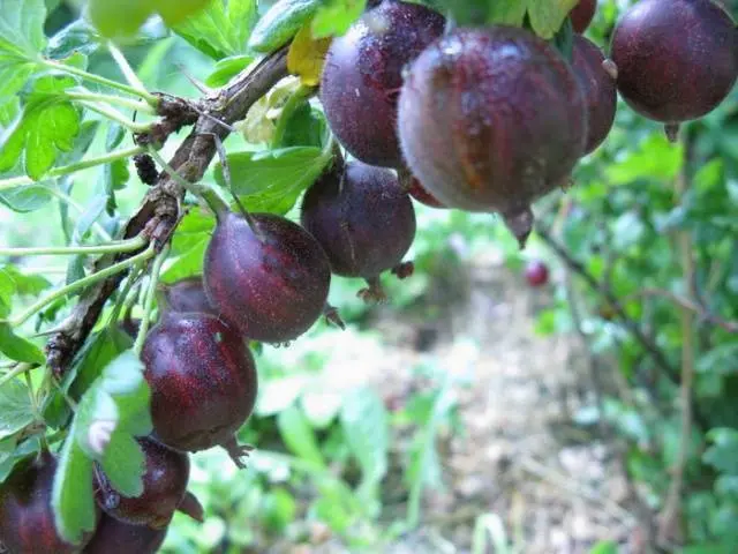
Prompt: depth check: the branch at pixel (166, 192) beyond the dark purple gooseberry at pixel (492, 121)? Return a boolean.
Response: True

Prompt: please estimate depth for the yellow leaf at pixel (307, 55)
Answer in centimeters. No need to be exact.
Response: 19

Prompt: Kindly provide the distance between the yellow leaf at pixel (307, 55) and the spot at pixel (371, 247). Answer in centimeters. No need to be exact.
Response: 3

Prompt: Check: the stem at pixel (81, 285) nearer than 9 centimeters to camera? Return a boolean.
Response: False

